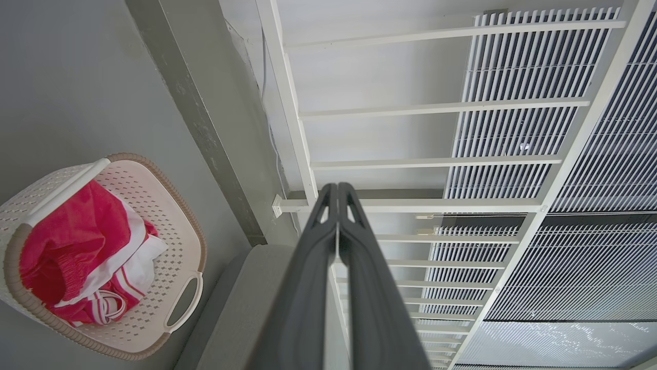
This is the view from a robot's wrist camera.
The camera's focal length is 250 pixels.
(1) distance camera the point at (195, 188)
1: 27.0 inches
2: 45.5 inches
3: 16.0 inches
Solution: 1
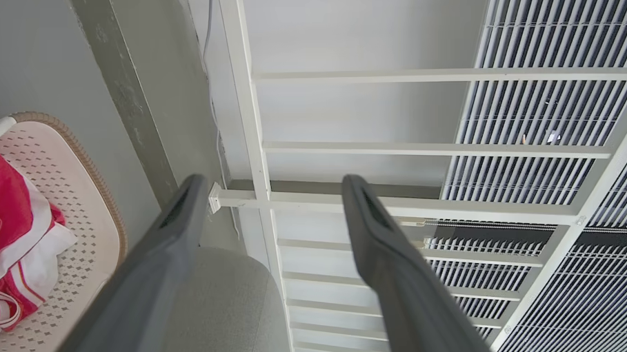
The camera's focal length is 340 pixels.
(2) distance camera the point at (348, 133)
1: 45.1 inches
2: 28.5 inches
3: 71.3 inches
Solution: 1
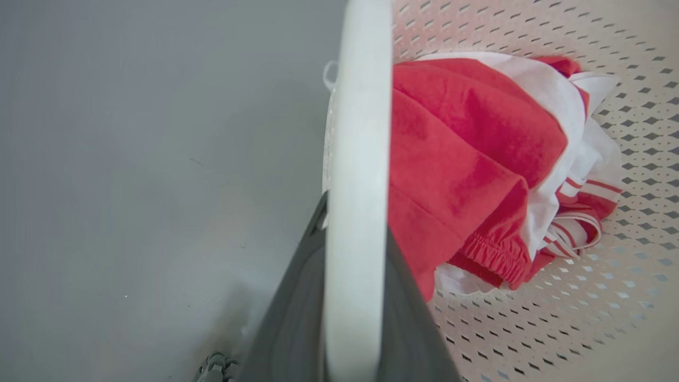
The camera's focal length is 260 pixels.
(3) distance camera the point at (130, 86)
1: 9.7 inches
2: 6.5 inches
3: 14.2 inches
4: 4.4 inches
Solution: 1
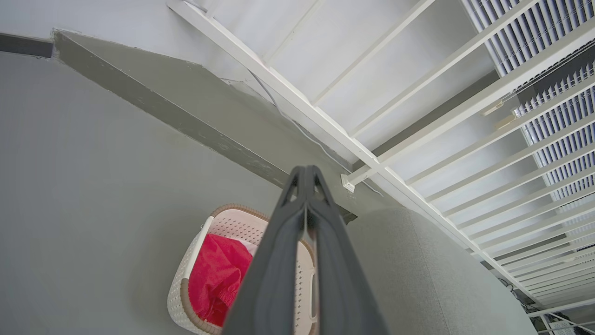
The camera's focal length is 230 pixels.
(4) distance camera the point at (169, 284)
1: 17.3 inches
2: 24.8 inches
3: 35.6 inches
4: 12.0 inches
Solution: 1
